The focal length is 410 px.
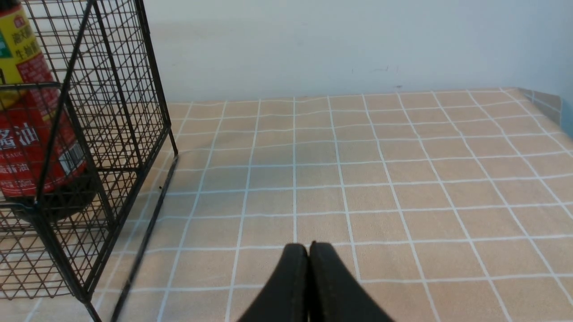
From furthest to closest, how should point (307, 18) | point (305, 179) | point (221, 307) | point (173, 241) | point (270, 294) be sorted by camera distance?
point (307, 18) → point (305, 179) → point (173, 241) → point (221, 307) → point (270, 294)

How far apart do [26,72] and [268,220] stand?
22.0cm

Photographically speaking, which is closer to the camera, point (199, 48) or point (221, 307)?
point (221, 307)

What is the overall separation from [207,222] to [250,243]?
53 mm

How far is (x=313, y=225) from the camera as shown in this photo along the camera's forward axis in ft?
1.210

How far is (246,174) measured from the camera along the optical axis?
444 mm

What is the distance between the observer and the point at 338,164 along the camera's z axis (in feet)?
1.477

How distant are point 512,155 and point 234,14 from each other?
38.2 centimetres

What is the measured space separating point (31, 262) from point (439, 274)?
1.028ft

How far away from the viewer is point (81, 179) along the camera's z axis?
0.341 m

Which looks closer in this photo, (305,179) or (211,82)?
(305,179)

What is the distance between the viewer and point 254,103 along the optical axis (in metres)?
0.598

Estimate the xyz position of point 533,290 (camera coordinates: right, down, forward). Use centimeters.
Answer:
(17.4, 8.9, 29.7)

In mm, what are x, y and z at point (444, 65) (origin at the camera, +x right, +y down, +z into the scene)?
(214, -148, 584)

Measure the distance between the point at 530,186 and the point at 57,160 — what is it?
42.1 centimetres

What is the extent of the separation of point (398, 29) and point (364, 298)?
533 mm

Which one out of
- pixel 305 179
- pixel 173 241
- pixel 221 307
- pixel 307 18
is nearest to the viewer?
pixel 221 307

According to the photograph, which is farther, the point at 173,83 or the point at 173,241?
the point at 173,83

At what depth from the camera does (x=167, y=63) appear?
0.581 metres

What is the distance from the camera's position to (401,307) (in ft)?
0.957

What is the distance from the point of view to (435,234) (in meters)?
0.352

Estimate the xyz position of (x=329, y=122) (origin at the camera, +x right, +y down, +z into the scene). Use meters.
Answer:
(0.045, -0.060, 0.534)

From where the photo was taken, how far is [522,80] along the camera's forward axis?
1.964 feet
